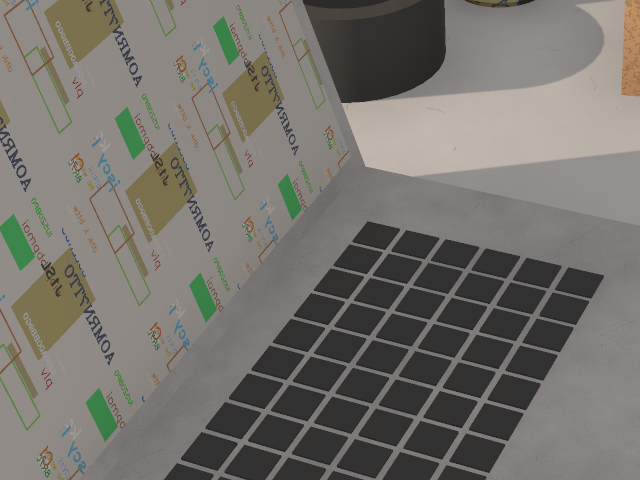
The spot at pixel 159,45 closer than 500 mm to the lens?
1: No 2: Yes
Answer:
1
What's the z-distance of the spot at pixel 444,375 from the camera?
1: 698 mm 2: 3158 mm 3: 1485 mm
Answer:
1
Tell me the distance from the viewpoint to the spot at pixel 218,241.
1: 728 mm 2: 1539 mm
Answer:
1
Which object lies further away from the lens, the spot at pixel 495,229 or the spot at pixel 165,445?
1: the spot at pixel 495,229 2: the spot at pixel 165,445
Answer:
1
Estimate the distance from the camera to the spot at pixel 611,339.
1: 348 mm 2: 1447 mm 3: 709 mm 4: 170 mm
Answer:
3
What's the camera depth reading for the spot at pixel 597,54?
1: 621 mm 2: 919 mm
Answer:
2
